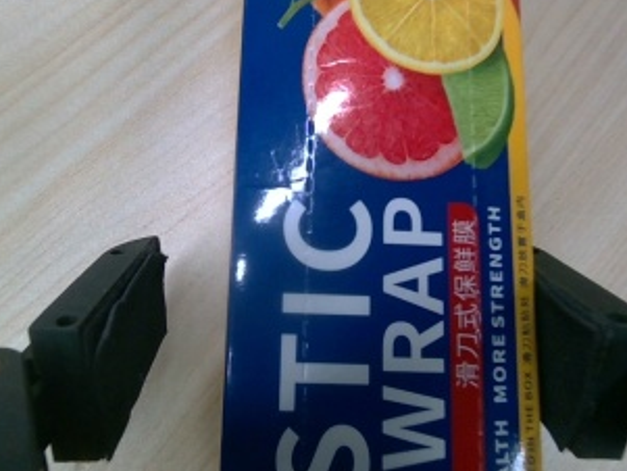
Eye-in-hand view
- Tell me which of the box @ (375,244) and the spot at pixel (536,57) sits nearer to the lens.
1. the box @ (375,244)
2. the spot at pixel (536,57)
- 1. the box @ (375,244)
